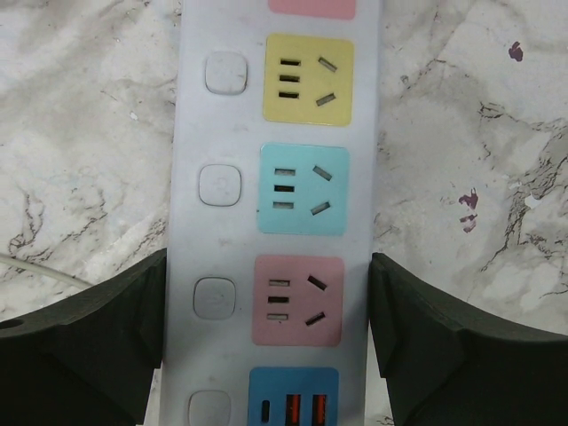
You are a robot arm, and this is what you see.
Measured from the camera, the surface at [257, 191] is 5in away.
The distance from the camera to the surface at [301, 232] is 5in.
Between the surface at [518, 152] and the surface at [260, 24], the one that lies farther from the camera is the surface at [518, 152].
In camera coordinates, the surface at [296, 406] has a depth of 5in.
A string stretched from the surface at [518, 152] to the surface at [296, 406] would measure 6in.
